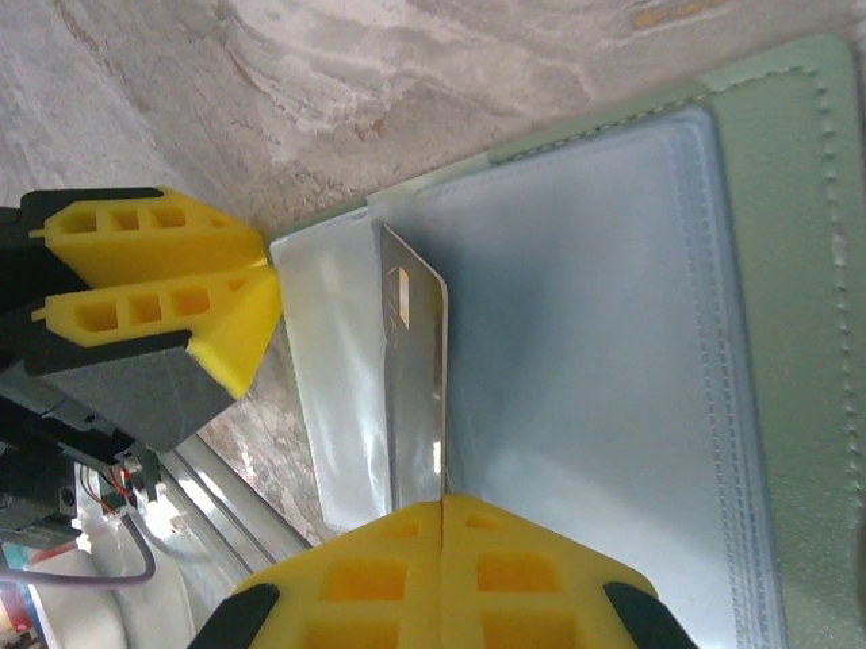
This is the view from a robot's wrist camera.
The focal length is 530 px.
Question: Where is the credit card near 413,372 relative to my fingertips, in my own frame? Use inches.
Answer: left: 0.2; up: 0.2; forward: 1.7

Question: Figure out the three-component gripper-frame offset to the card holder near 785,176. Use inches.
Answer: right: 2.0; up: 2.3; forward: 0.4

